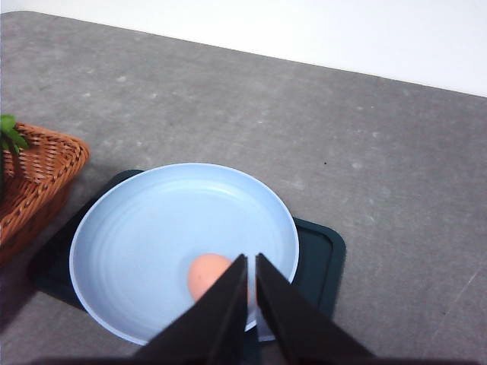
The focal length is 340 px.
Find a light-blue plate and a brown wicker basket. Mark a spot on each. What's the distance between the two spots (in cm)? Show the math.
Light-blue plate: pixel (171, 214), depth ~ 36.0 cm
Brown wicker basket: pixel (38, 175), depth ~ 39.0 cm
Offset across the image ~ 16.2 cm
Depth offset = 39.0 - 36.0 = 3.0 cm
Distance = sqrt(offset across the image**2 + depth offset**2) = sqrt(16.2**2 + 3.0**2) = 16.5 cm
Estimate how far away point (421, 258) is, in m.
0.349
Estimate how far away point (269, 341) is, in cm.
8.4
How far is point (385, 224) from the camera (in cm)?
38.1
